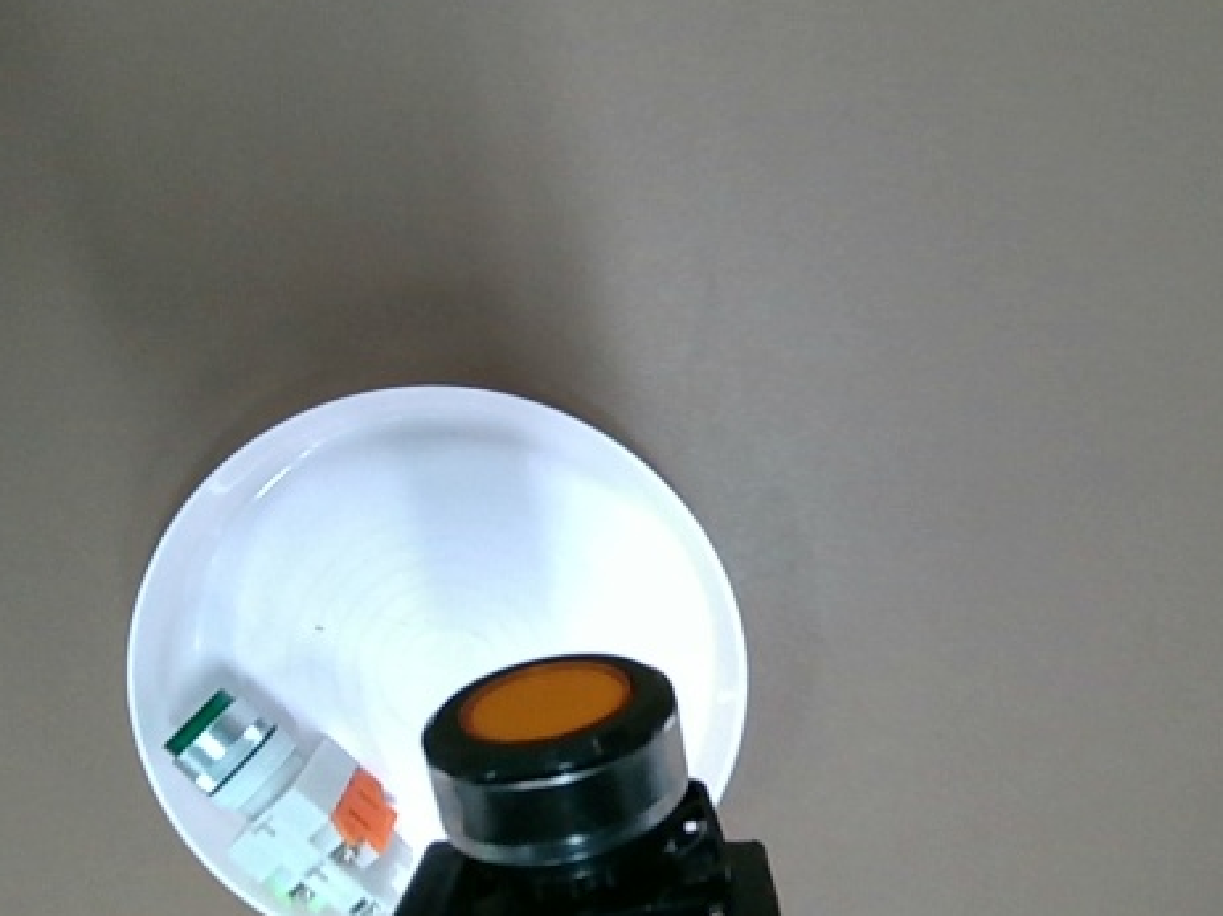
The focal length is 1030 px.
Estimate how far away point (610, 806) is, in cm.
12.9
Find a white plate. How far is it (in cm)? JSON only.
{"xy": [472, 544], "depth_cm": 31.4}
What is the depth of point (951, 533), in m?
0.330
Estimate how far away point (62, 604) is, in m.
0.311
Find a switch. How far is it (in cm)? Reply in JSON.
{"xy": [554, 774], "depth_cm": 12.6}
